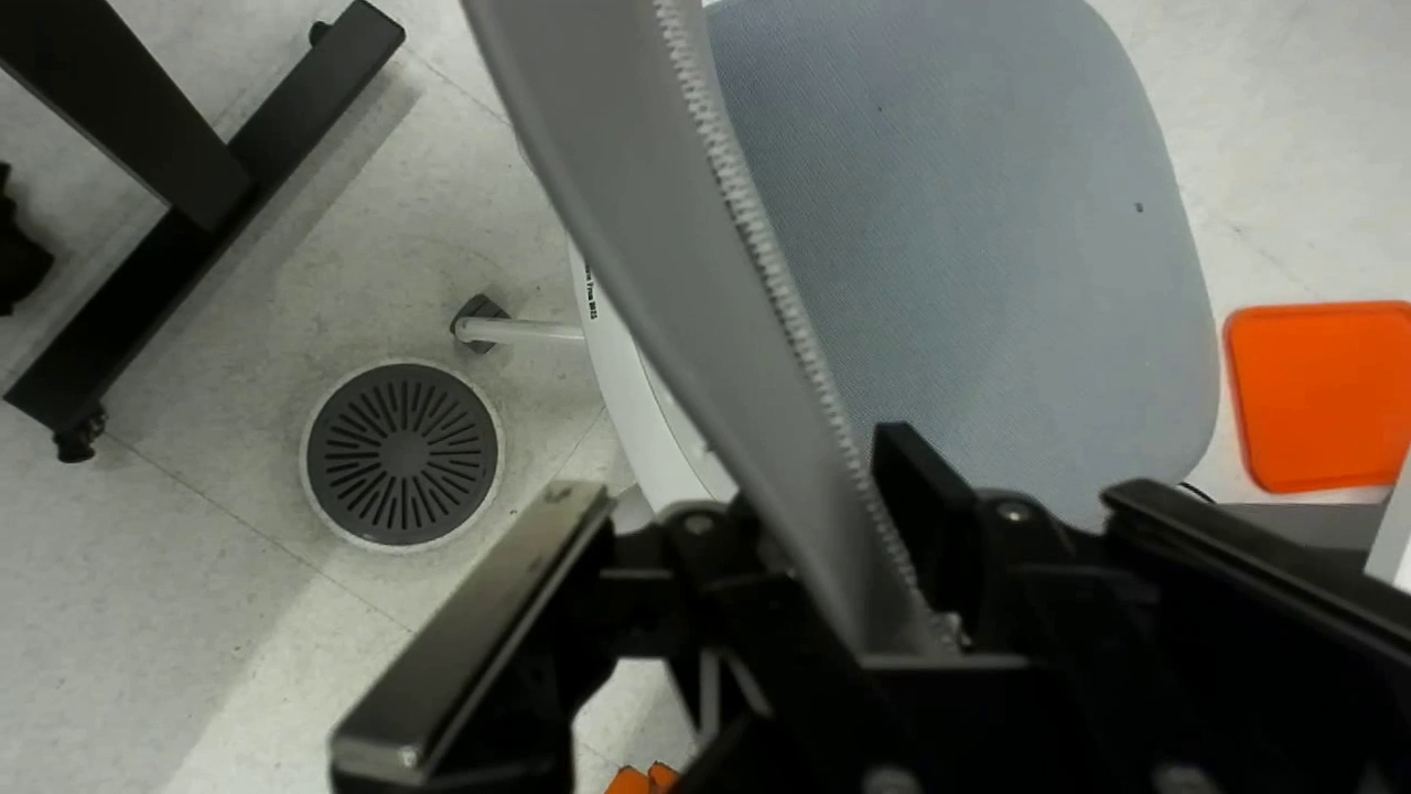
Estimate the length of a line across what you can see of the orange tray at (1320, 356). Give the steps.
Real span ≈ 30.7 cm
Edges: (1317, 304), (1325, 488)
Apparent span = √((1325 - 1317)² + (488 - 304)²) = 184 px
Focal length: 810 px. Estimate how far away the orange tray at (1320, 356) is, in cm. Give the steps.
Distance from the camera = focal length × real span / apparent span = 810 × 30.7 / 184 = 135.1 cm
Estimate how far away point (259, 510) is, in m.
0.980
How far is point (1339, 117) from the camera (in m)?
1.431
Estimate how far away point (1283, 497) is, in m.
1.296
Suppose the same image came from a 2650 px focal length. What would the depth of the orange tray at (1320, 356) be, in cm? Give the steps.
Distance from the camera = focal length × real span / apparent span = 2650 × 30.7 / 184 = 442.1 cm
